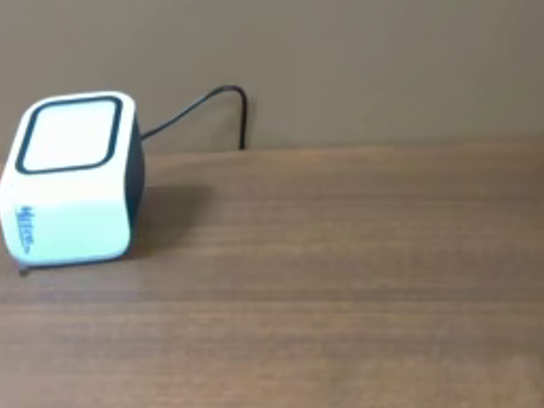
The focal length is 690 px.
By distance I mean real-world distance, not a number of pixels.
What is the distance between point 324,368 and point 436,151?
27.8 cm

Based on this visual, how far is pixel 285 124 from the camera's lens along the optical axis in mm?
628

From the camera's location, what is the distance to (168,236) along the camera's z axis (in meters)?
0.52

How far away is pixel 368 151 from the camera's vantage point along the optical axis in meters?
0.61

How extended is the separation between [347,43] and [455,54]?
0.09 meters

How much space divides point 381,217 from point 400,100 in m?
0.14

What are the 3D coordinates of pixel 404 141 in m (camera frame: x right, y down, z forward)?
(0.122, -0.058, 0.620)

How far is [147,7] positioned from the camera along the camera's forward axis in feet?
1.95

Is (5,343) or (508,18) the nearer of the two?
(5,343)

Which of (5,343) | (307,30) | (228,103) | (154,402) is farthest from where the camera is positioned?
(228,103)

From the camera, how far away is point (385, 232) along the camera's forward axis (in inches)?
19.30

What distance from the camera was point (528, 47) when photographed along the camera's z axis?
56.2 centimetres

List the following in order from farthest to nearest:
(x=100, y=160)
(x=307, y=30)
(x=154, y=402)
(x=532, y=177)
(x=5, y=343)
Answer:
(x=307, y=30) > (x=532, y=177) > (x=100, y=160) > (x=5, y=343) > (x=154, y=402)

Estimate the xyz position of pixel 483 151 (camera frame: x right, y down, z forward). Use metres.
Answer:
(0.183, -0.045, 0.582)

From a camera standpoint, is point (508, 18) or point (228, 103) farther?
point (228, 103)

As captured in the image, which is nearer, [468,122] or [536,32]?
[536,32]

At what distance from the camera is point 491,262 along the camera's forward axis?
0.44 m

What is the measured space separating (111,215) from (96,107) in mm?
102

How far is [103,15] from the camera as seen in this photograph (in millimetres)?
603

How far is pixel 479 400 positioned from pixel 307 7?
358 mm

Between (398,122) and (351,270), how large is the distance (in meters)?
0.21

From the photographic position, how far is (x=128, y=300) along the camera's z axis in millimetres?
456

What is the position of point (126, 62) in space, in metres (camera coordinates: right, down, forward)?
(-0.129, -0.127, 0.621)
